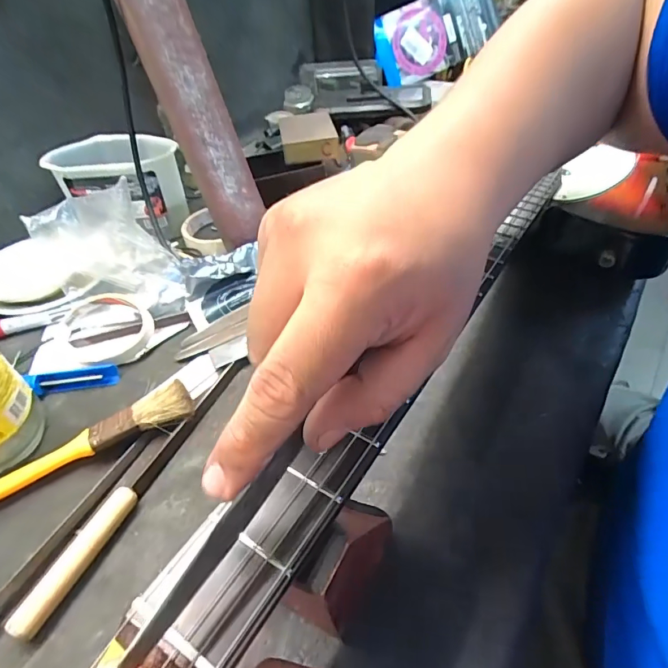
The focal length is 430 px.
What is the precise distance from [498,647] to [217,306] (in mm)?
333

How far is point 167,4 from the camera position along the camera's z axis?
1.177 feet

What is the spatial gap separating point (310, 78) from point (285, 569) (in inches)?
30.10

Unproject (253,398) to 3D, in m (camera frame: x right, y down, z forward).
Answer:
(-0.027, 0.022, 0.144)

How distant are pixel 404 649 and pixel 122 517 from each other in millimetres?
191

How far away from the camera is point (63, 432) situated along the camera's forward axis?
34.2 cm

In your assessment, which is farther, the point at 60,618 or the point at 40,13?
the point at 40,13

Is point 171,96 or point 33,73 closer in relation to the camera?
point 171,96

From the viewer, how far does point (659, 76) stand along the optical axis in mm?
264

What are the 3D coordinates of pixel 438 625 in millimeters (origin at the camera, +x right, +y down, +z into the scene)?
(57, 159, 237)

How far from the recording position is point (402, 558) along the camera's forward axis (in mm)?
263

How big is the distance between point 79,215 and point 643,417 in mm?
643

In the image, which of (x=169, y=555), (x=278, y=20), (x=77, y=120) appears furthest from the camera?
(x=278, y=20)

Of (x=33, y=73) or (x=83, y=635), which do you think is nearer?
(x=83, y=635)

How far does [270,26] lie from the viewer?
622 mm

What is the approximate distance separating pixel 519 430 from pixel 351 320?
24.5 centimetres

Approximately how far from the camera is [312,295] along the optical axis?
0.469 ft

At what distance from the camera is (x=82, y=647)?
243 millimetres

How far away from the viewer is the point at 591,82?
286 mm

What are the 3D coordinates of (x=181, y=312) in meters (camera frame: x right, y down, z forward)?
(-0.148, -0.021, 0.421)

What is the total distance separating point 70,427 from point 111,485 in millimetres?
74

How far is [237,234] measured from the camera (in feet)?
1.489

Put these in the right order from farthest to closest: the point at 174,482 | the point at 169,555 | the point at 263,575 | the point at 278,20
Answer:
1. the point at 278,20
2. the point at 174,482
3. the point at 169,555
4. the point at 263,575
